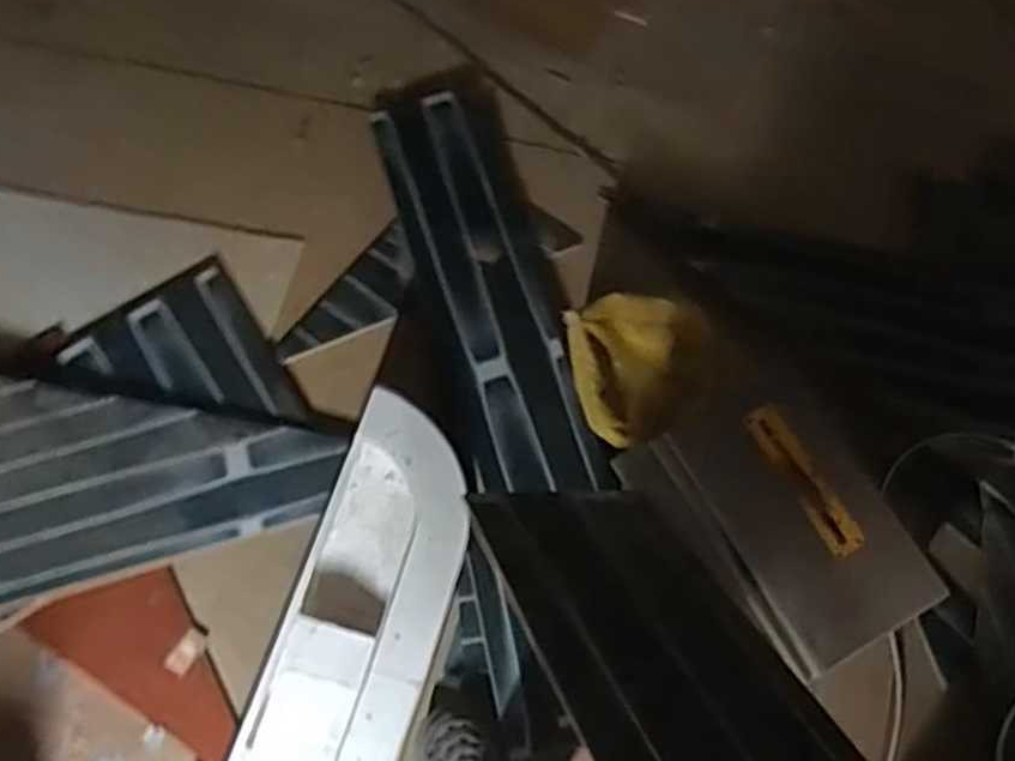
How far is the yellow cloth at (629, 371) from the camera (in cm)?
147.8
